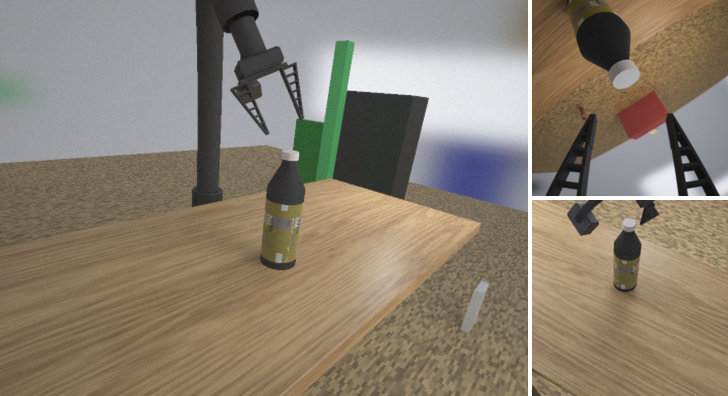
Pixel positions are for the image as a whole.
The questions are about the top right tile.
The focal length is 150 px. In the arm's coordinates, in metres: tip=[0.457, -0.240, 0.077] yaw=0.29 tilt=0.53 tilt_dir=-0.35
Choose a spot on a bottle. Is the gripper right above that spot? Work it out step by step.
Bottle: at (603, 39)
Where the gripper would land: (613, 82)
Offset right in the picture ≈ 0.007 m (as if seen from straight overhead; perspective puts the point's pixel left of the landing spot)
Offset up in the picture ≈ 0.020 m
Picture right, in the arm's axes = (cos(yaw), sin(yaw)) = (cos(0.29), sin(0.29)) = (0.958, 0.286)
Picture up, in the arm's axes = (-sin(yaw), cos(yaw)) = (-0.286, 0.958)
Move = offset right * picture right + offset up * picture up = 0.007 * (0.958, 0.286) + 0.020 * (-0.286, 0.958) = (0.001, 0.021) m
Target = tip + move = (0.457, -0.240) + (0.001, 0.021) = (0.458, -0.219) m
Distance to move = sqrt(0.001^2 + 0.021^2) = 0.021 m
Lined up (within 0.02 m)? 0.021 >= 0.02, so no
